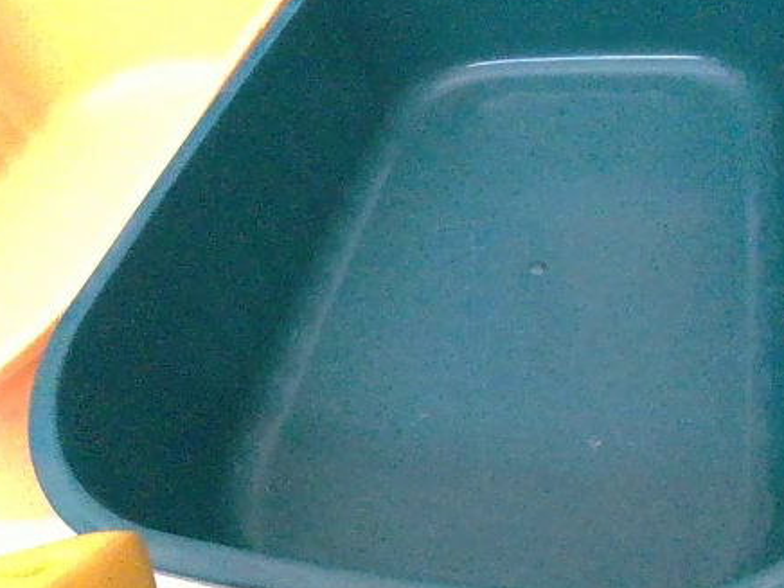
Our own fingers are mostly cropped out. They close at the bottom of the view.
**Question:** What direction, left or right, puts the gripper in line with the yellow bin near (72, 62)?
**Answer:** Left.

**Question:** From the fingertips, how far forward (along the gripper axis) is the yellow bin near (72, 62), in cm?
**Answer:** About 26.9 cm.

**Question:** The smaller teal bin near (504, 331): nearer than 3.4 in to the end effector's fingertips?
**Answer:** No.

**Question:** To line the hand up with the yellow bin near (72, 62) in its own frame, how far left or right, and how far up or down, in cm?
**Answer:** Left by 19.6 cm / up by 3.3 cm.

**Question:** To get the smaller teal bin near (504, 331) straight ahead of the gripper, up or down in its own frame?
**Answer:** Down.

